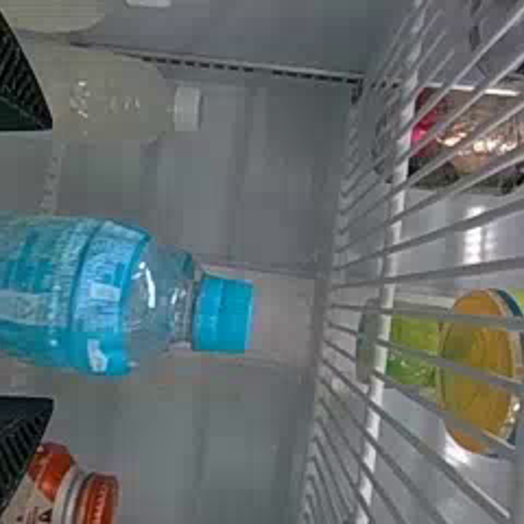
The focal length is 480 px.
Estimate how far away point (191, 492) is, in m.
0.455
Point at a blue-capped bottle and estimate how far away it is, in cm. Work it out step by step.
Pixel: (60, 289)
Opposite edges: (30, 360), (47, 216)
Span in pixels = √((47 − 30)² + (360 − 216)²) = 145 px
Real span ≈ 5.6 cm
Depth = focal length × real span / span in pixels = 480 × 5.6 / 145 = 18.5 cm
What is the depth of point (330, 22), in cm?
36.2
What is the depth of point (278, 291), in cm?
46.0
